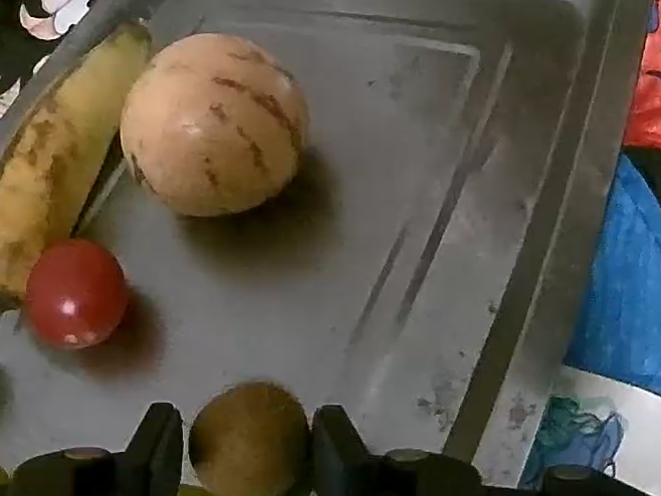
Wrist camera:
Does the striped fruit at (216, 120) have a width larger than 3 in? Return a boolean.
false
The striped fruit at (216, 120) remains still. In the picture, must the steel tray at (412, 283) travel down or up to get to it?
up
For the striped fruit at (216, 120), the stationary target, which direction must the steel tray at (412, 283) be moved horizontally in the image?
left
